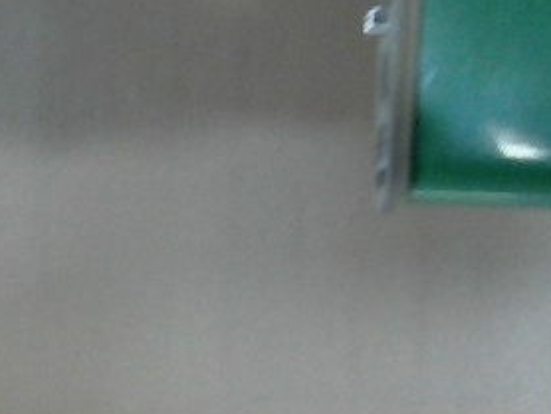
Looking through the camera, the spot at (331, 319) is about 296 mm away.
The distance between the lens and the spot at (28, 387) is 301 mm.
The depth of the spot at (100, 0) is 270 mm.
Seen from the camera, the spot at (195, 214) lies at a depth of 287 mm.
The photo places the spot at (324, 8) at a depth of 271 mm.
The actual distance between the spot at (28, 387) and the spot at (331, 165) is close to 120 mm.
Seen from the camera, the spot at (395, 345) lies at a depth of 299 mm.
